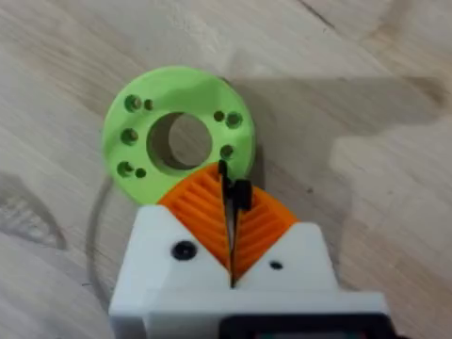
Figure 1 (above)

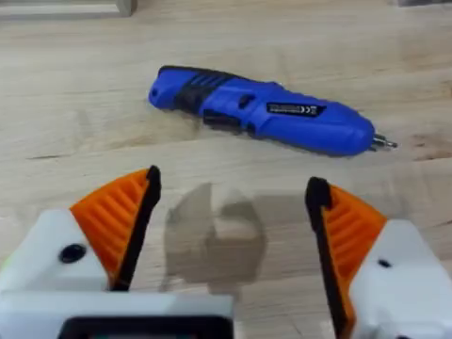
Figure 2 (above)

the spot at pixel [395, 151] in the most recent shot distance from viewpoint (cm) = 32.7
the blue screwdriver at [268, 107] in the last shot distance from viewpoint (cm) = 29.8
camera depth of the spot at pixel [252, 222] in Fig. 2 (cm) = 31.8
